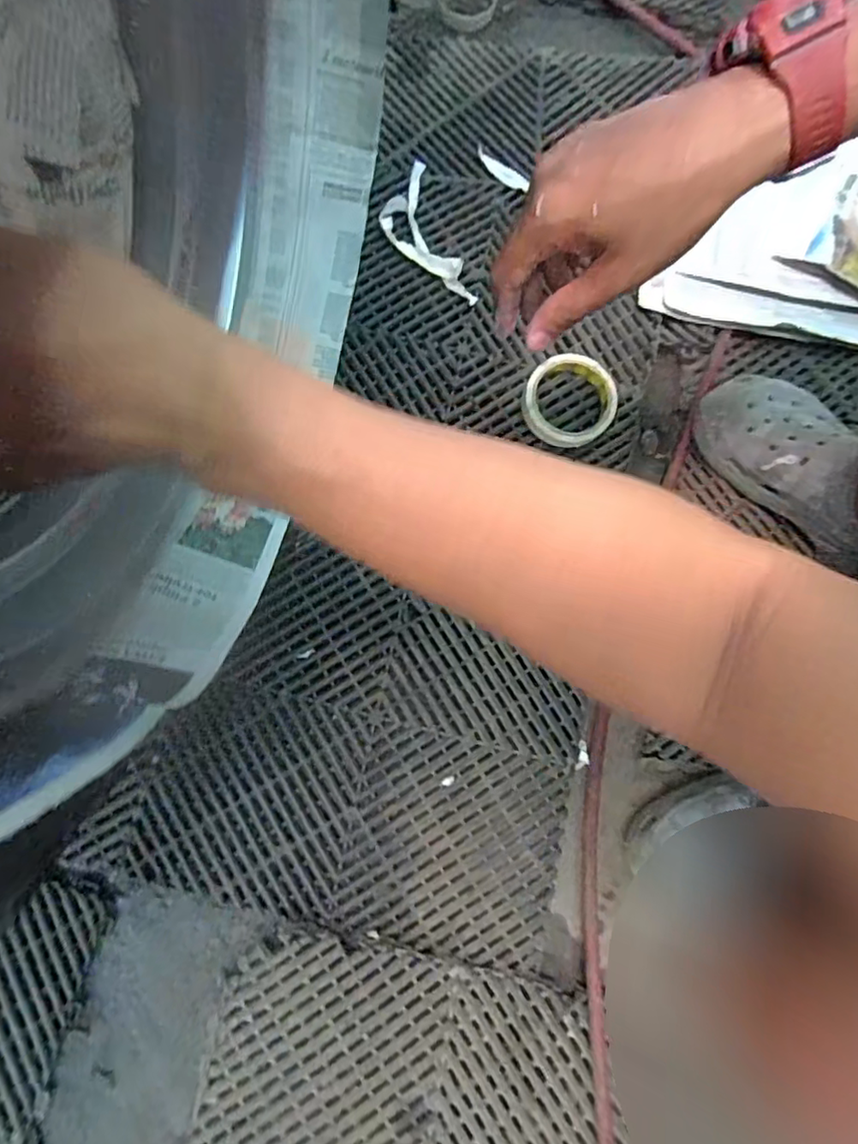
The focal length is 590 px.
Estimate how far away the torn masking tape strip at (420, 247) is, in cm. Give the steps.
Endpoints: (415, 160), (473, 306)
Real size ≈ 17.5 cm
Size in the image = sqrt((473 - 415)^2 + (306 - 160)^2) = 157 px
Distance from the camera = focal length * real size / size in the image = 590 * 17.5 / 157 = 65.8 cm
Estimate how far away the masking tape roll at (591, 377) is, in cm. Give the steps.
Endpoints: (521, 401), (618, 401)
Real size ≈ 10.3 cm
Size in the image = 618 - 521 = 97 px
Distance from the camera = focal length * real size / size in the image = 590 * 10.3 / 97 = 62.6 cm
